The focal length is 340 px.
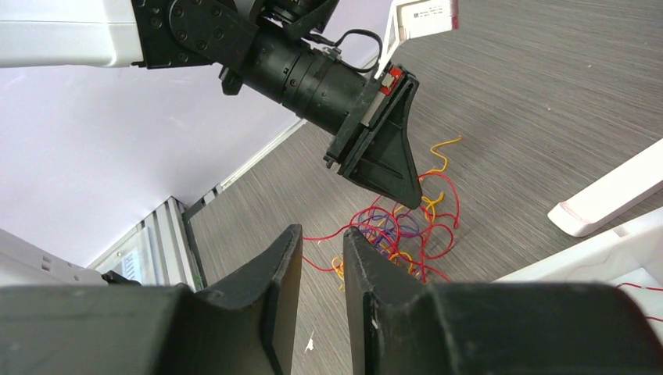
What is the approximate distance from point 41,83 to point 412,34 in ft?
1.66

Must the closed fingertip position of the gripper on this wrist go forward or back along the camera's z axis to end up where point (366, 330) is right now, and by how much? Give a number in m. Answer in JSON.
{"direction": "back", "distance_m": 0.082}

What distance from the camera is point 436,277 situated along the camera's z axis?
339 mm

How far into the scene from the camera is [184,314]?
37 mm

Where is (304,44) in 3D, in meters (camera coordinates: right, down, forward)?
(-0.018, -0.117, 0.269)

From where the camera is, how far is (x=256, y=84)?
278 millimetres

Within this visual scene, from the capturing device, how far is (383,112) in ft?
0.88

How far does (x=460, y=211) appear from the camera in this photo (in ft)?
1.20

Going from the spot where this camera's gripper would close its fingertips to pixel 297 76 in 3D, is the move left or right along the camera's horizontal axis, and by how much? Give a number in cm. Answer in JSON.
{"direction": "left", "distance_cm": 2.0}

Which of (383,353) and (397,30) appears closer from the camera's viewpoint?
(383,353)

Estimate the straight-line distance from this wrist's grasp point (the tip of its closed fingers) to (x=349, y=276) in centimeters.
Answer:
4.4

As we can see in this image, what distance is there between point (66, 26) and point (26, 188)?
47.3 cm

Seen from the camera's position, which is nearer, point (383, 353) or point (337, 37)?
point (383, 353)

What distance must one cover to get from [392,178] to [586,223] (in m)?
0.17

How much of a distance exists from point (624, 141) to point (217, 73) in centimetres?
54.8

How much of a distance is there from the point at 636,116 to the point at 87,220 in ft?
2.60

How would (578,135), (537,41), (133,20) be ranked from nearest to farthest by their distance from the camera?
(133,20)
(578,135)
(537,41)

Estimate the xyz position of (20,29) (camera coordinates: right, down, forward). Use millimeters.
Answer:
(-169, -90, 185)

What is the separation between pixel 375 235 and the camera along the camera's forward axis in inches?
15.56

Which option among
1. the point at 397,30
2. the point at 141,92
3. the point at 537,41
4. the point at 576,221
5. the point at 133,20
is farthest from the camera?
the point at 141,92

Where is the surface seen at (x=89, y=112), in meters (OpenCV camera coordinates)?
(-0.361, -0.121, 0.508)

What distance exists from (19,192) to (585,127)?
0.78 m

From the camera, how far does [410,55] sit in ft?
1.80

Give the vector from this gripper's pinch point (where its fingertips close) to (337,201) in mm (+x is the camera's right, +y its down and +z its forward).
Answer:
(16, -4, 303)

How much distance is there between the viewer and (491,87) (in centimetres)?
43.8

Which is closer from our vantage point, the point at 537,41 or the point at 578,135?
the point at 578,135

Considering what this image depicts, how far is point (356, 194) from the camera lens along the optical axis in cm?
44.5
